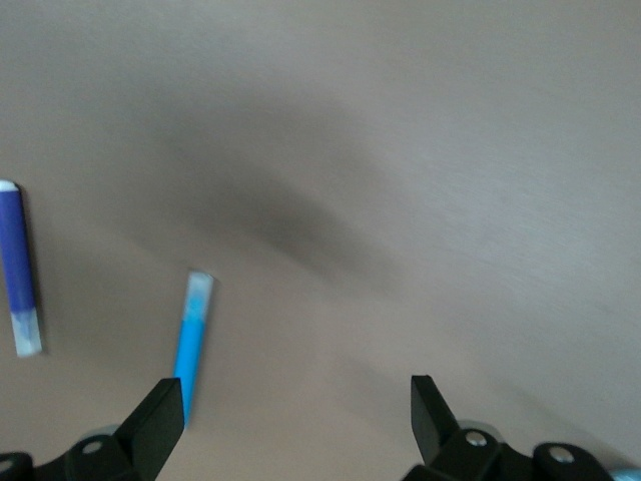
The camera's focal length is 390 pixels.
For alignment with the blue marker @ column 14, row 246, what lateral step should the arm take? [cm]
Answer:
left 20.9 cm
Should the arm shift up or down, in the image from its camera, to be aimed at the blue marker @ column 14, row 246?
Answer:
up
if the hand moves 30 cm straight ahead, does it still fall short of the blue marker @ column 14, row 246
Answer:
no
